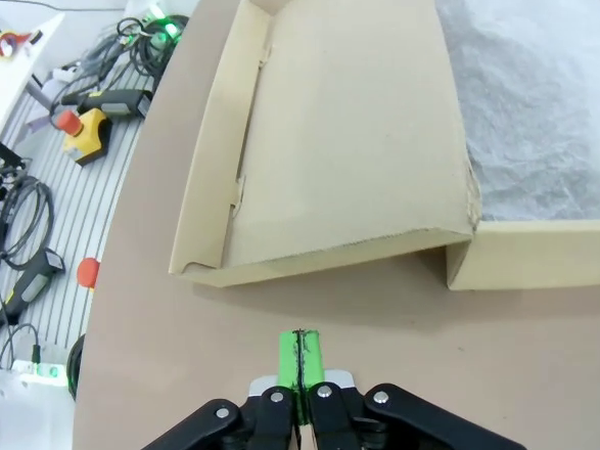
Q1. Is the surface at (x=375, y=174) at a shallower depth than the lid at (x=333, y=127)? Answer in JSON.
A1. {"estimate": true}

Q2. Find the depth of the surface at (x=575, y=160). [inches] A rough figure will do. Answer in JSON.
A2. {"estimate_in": 7}

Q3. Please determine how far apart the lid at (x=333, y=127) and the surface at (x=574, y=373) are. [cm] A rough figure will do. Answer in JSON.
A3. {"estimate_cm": 24}

